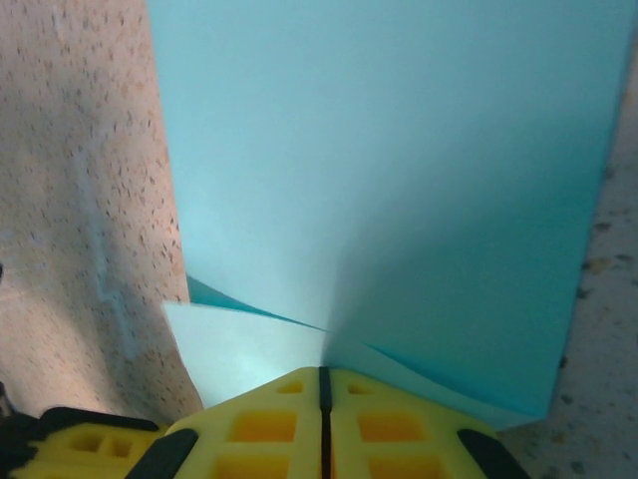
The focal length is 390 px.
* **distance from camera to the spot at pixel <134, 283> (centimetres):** 14.6
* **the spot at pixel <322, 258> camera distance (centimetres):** 8.6
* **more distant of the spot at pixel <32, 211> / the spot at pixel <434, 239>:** spot at pixel <32, 211>
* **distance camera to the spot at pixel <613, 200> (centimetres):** 5.2
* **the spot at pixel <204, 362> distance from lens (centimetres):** 12.7
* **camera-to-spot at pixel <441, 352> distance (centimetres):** 7.4
